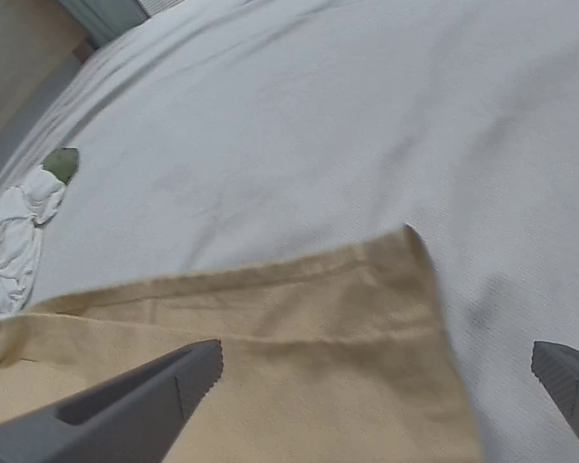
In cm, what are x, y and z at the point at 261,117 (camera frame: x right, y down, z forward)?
(-3.0, -10.9, 31.1)

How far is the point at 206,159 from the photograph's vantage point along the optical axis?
31.9 centimetres

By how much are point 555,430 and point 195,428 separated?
0.605ft

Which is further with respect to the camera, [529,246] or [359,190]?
[359,190]

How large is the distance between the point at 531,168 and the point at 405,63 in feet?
0.513

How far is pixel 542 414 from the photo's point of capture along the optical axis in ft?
0.323

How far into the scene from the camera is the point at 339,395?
15.0cm

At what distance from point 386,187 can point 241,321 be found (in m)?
0.119

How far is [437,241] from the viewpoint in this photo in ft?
0.521

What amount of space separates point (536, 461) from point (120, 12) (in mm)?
1558

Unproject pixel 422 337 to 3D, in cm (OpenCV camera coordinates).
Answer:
(5.5, 4.7, 13.2)

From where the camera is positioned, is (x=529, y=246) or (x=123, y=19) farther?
(x=123, y=19)

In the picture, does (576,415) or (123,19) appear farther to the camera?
(123,19)

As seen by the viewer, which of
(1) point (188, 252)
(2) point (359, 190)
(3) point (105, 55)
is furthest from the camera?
(3) point (105, 55)

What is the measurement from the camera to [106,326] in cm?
25.1

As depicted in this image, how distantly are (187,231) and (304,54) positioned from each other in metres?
0.227

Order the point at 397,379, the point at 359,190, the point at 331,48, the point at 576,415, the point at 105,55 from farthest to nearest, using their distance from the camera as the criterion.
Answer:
the point at 105,55 → the point at 331,48 → the point at 359,190 → the point at 397,379 → the point at 576,415

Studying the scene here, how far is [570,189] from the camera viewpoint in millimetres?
131

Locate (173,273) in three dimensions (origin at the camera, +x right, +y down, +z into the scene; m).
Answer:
(-0.088, 0.032, 0.254)

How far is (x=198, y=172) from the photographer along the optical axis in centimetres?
31.4

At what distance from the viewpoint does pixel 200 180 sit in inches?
11.97

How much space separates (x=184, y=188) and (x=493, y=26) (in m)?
0.324

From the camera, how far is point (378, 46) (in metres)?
0.282
